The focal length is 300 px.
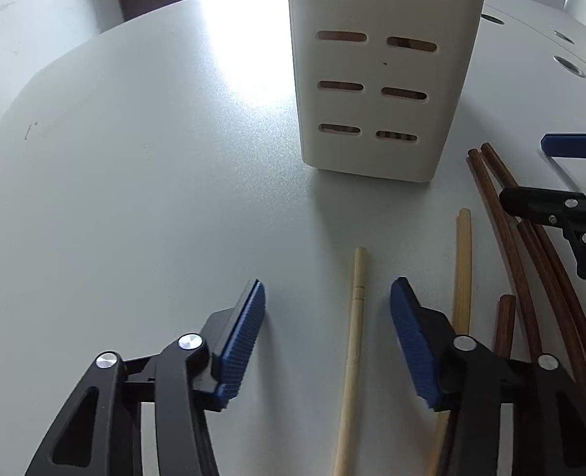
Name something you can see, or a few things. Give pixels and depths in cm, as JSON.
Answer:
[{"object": "cream holder", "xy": [385, 41], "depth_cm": 9.3}, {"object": "pale chopstick", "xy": [355, 331], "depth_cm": 12.1}, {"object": "worktop", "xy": [129, 186], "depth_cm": 18.3}]

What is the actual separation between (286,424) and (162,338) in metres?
0.069

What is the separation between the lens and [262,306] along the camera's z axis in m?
0.124

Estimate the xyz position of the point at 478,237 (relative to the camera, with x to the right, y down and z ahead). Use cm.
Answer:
(9.9, 0.1, 13.7)

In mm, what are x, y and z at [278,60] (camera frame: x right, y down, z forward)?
(-18, -176, 258)

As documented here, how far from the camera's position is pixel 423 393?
0.071 m

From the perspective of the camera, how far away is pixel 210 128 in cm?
20.6

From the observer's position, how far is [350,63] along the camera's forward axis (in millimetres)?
105

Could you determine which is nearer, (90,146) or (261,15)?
(90,146)

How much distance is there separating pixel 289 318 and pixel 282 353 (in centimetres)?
1.6

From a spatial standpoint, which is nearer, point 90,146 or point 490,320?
point 490,320

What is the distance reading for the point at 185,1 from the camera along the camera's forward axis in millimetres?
529

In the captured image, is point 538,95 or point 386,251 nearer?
point 386,251

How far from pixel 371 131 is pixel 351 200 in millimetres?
41

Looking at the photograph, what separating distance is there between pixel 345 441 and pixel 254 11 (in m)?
0.536

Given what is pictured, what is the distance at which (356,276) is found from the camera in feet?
0.443

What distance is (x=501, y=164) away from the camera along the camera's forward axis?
0.503 ft

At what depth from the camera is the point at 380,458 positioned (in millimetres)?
91
